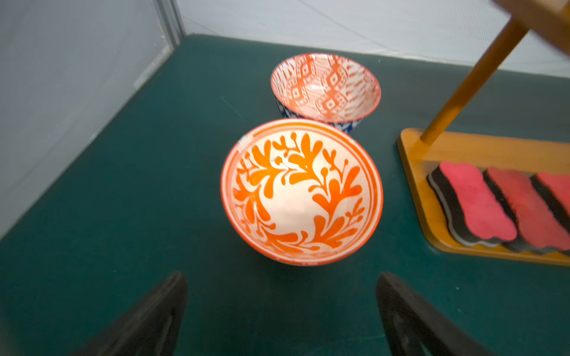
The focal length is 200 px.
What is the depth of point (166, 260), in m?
0.163
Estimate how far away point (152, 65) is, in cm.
34.6
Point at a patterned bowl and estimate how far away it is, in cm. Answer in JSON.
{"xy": [301, 184], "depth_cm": 18.9}
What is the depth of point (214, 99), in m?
0.280
